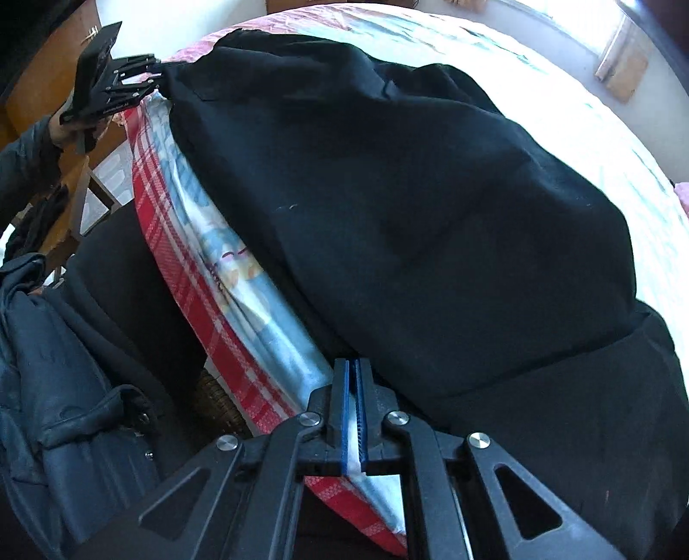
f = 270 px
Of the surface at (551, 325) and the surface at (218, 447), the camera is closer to the surface at (218, 447).
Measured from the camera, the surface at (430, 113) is 142 mm away.
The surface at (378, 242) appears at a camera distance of 142 mm.
